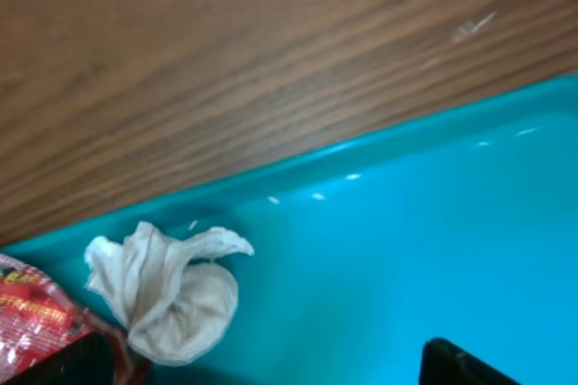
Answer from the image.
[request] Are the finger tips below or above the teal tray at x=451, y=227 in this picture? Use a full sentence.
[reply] In the picture, the finger tips are below the teal tray at x=451, y=227.
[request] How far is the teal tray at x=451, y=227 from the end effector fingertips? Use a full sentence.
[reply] The teal tray at x=451, y=227 is located 15.7cm from the end effector's fingertips.
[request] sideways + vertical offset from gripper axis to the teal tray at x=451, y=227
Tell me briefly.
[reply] The gripper should go 10.1cm to the right and 2.7cm down.
